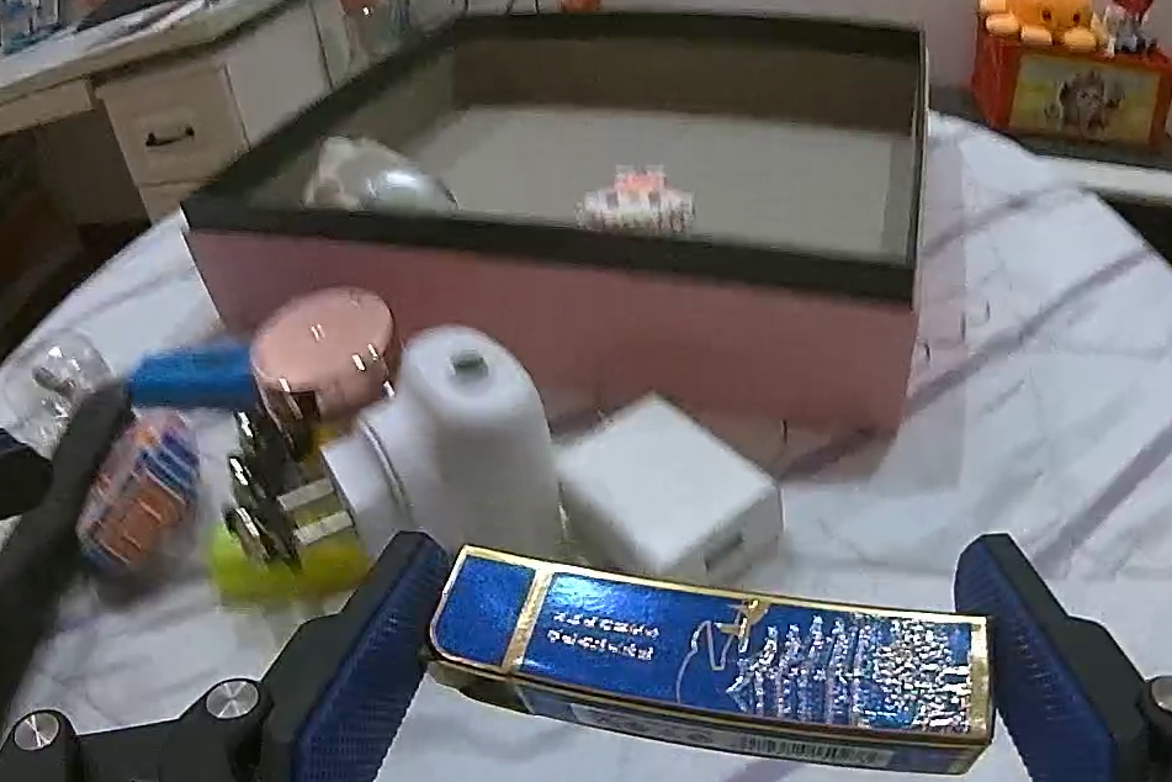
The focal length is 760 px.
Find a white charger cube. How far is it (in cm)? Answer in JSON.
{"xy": [661, 498], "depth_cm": 17.9}
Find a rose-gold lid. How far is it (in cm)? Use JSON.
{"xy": [325, 353], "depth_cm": 18.4}
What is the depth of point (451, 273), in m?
0.225
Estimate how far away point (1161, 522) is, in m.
0.180
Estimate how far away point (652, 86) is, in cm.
40.1
